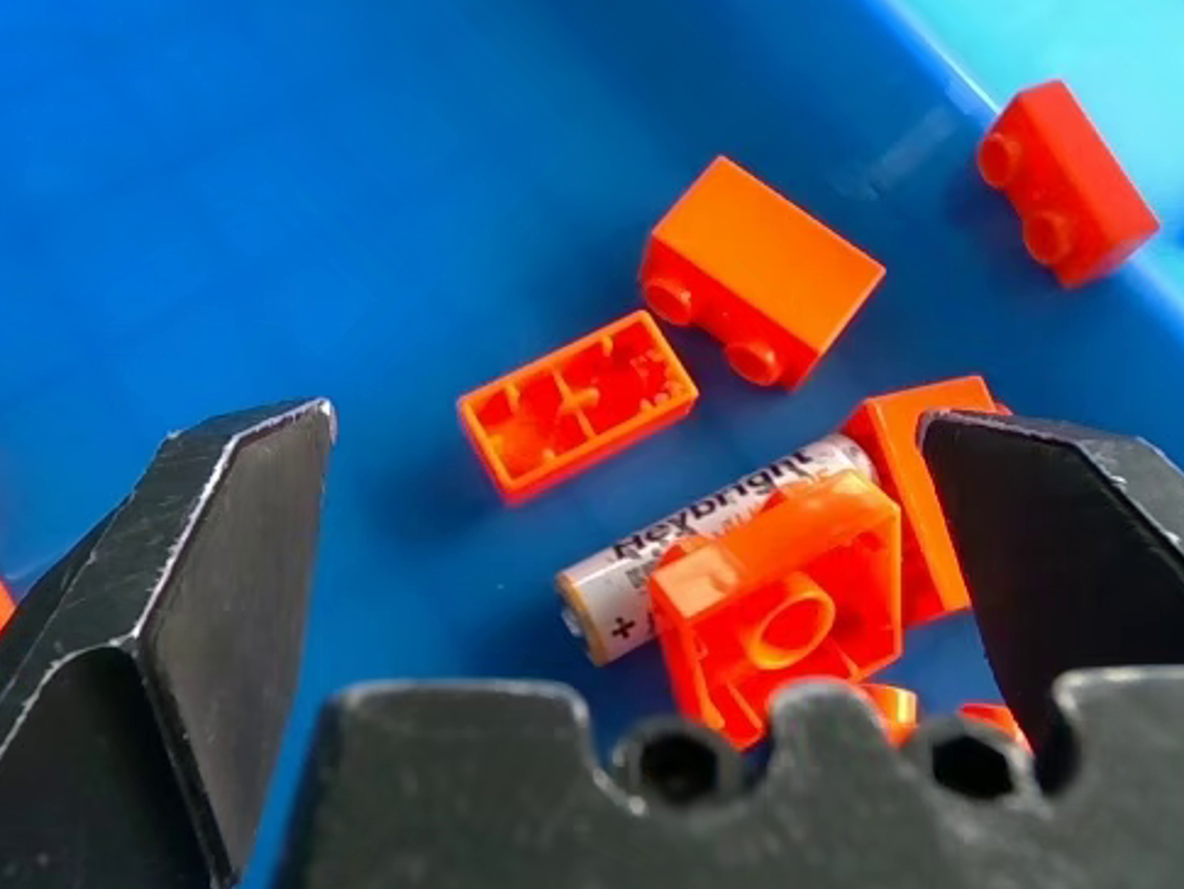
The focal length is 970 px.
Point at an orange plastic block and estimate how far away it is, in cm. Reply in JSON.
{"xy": [738, 267], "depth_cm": 15.6}
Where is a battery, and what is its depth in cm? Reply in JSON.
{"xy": [604, 587], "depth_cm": 13.9}
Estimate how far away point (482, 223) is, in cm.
18.4
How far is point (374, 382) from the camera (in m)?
0.173
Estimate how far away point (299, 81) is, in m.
0.196
